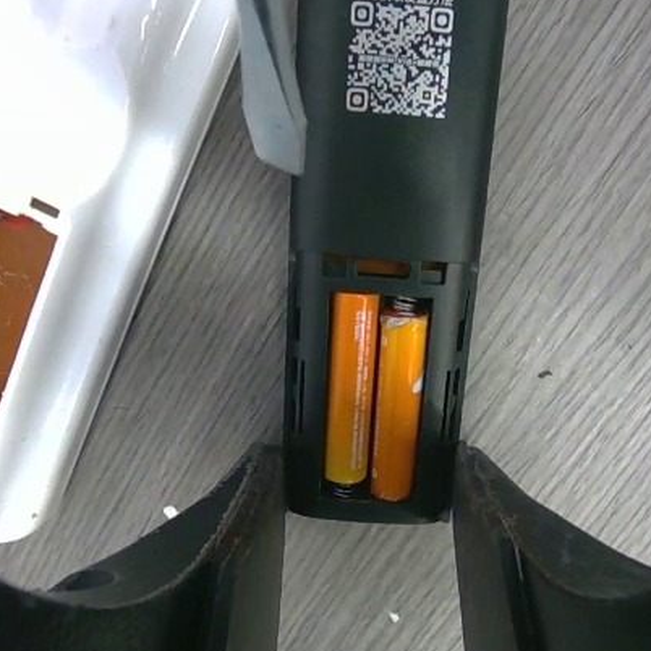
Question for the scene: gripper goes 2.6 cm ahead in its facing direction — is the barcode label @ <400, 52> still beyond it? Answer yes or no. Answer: Yes
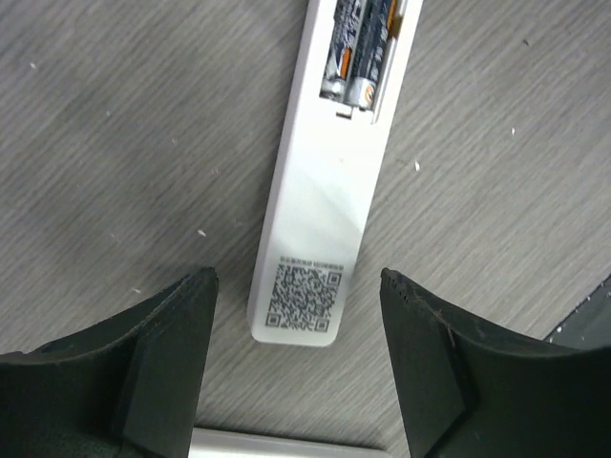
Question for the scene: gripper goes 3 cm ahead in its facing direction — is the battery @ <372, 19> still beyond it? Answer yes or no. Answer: Yes
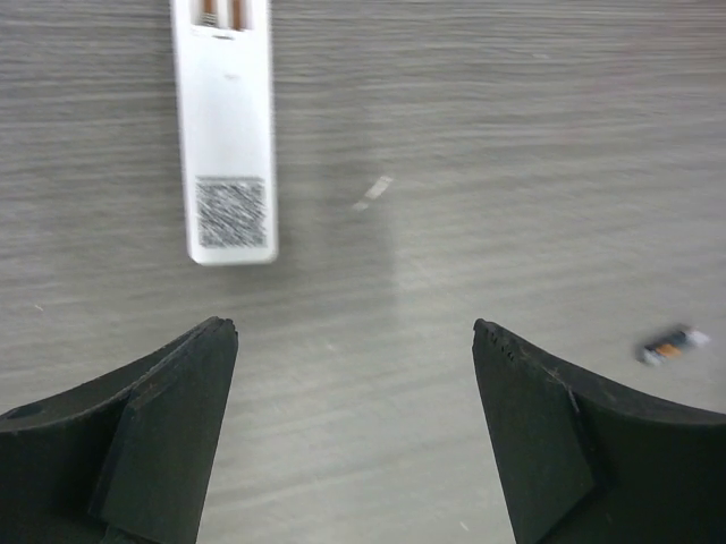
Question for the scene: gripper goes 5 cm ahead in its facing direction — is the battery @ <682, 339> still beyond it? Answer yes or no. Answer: Yes
